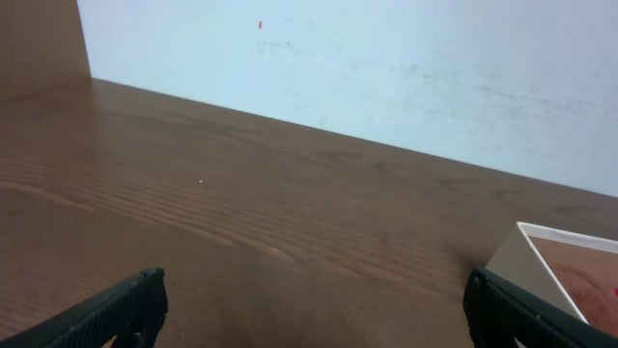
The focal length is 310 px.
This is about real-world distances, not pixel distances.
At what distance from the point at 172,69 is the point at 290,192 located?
378 mm

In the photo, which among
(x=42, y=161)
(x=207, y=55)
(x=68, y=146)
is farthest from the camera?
(x=207, y=55)

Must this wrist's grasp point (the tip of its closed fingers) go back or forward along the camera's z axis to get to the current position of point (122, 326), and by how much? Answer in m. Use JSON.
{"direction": "back", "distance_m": 0.019}

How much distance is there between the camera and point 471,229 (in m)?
0.425

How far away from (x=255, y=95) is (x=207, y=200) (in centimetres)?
29.1

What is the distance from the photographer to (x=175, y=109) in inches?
22.83

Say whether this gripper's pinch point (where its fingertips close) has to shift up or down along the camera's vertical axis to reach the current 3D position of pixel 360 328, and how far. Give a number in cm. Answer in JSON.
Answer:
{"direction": "down", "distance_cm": 10.0}

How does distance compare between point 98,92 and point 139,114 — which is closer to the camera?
point 139,114

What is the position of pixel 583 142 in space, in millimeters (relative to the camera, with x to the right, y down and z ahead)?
(484, -57, 552)

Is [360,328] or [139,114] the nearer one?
[360,328]

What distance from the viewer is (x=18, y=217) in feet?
1.006

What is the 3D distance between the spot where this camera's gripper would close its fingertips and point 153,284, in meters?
0.045

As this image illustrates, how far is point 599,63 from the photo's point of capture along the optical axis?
0.488 m

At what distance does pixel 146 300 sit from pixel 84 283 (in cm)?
23.4

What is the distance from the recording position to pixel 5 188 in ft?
1.103

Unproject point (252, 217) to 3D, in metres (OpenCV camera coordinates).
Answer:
(-0.069, 0.051, 0.367)

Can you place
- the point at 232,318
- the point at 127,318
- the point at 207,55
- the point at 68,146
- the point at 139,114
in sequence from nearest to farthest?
the point at 127,318 < the point at 232,318 < the point at 68,146 < the point at 139,114 < the point at 207,55

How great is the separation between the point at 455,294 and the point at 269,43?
477mm

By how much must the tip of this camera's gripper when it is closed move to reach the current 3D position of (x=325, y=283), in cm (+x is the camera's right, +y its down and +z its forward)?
(1.5, 7.3, 21.1)

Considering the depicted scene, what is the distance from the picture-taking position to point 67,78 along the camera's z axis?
596mm

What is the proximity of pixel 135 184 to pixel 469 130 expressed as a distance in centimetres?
54.7

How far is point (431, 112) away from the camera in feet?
1.861

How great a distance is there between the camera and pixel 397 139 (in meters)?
0.602

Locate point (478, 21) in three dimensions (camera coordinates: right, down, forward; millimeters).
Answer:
(261, -239, 486)

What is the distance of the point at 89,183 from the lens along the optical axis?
36.7cm

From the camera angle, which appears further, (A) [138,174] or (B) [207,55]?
(B) [207,55]

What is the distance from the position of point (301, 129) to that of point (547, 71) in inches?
16.64
